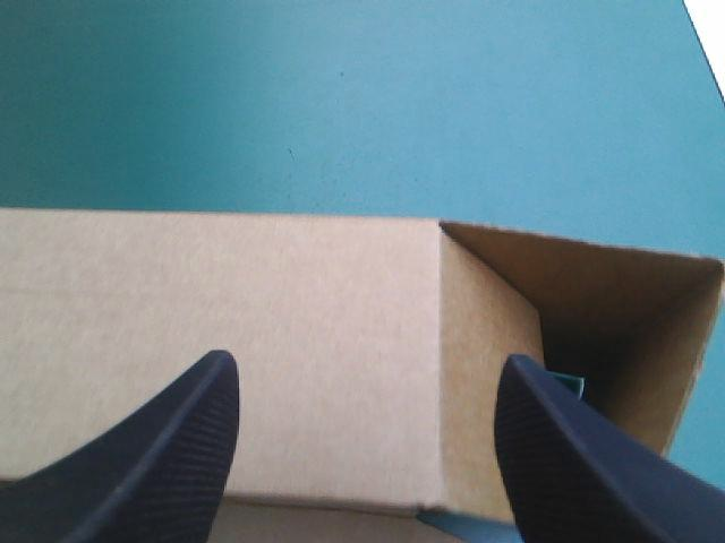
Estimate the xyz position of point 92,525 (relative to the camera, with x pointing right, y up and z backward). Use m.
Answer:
(-0.029, -0.030, -0.061)

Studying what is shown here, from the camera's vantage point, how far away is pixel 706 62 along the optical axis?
0.479 meters

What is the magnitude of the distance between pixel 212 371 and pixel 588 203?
15.10 inches

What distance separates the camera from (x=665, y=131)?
0.451 m

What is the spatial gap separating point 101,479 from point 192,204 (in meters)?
0.393

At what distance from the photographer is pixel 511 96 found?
47.5 cm

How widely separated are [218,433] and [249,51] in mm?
465

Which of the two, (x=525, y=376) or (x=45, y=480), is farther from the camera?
(x=525, y=376)

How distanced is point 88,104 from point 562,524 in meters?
0.518

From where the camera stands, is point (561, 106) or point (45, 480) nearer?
point (45, 480)

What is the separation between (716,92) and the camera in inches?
18.29

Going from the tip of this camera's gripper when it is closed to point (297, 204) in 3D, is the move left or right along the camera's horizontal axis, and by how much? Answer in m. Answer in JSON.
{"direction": "left", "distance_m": 0.052}

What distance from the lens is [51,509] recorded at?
6.4 cm

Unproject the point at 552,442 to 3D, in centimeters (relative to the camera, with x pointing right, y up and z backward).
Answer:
(3.1, -3.2, -9.1)

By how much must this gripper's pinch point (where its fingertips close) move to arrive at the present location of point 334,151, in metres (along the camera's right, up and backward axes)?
(-0.023, 0.110, -0.339)

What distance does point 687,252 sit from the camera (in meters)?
0.406

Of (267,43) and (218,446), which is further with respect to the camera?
(267,43)

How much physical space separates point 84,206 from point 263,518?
276mm

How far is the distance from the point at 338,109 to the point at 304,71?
0.052 metres

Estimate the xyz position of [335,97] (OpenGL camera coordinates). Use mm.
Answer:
(-22, 128, -485)

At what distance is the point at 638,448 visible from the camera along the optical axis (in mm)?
84

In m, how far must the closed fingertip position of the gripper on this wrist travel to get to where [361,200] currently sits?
0.324

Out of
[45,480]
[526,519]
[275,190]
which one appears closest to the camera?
[45,480]

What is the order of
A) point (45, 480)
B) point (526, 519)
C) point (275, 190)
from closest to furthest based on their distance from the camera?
point (45, 480) → point (526, 519) → point (275, 190)

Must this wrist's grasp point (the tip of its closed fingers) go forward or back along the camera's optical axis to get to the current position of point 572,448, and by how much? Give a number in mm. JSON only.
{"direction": "back", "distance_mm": 38}

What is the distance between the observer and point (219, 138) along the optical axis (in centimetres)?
47.3

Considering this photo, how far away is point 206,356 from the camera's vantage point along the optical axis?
114 mm
